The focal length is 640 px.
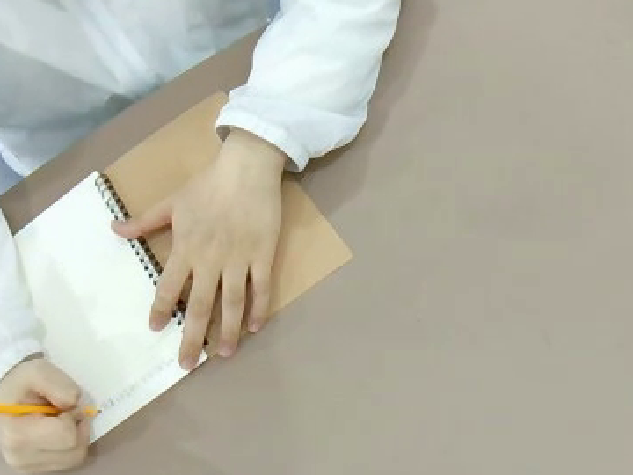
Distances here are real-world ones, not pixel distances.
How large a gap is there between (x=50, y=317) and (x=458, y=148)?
0.376 meters

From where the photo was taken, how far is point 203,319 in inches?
18.46

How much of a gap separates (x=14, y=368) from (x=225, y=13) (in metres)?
0.389

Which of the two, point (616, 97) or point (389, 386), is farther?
point (616, 97)

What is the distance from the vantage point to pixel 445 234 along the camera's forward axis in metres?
0.497

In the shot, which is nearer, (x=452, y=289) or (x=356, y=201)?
(x=452, y=289)

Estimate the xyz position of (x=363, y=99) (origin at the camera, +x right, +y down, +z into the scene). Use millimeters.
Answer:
(38, -115, 521)

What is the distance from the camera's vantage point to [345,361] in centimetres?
47.2

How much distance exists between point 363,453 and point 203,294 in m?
0.167

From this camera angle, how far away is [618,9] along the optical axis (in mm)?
555

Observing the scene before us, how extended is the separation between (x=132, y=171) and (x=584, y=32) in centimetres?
43.9

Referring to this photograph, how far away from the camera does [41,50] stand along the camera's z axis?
536mm

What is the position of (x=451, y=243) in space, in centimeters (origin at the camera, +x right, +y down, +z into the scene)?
(10.6, 0.4, 49.4)

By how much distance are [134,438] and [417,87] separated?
381 millimetres

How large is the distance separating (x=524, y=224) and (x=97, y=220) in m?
0.362

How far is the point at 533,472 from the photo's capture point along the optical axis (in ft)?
1.387

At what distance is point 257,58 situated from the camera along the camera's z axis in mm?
510

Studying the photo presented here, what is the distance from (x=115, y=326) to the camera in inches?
19.84

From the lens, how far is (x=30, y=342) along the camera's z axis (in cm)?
47.5

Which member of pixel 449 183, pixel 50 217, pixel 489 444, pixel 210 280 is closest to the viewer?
pixel 489 444

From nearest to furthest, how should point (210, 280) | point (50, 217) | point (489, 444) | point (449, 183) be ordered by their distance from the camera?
point (489, 444)
point (210, 280)
point (449, 183)
point (50, 217)

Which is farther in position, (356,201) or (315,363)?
(356,201)

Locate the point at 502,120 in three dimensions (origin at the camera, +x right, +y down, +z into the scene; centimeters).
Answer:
(15.8, -10.2, 52.7)
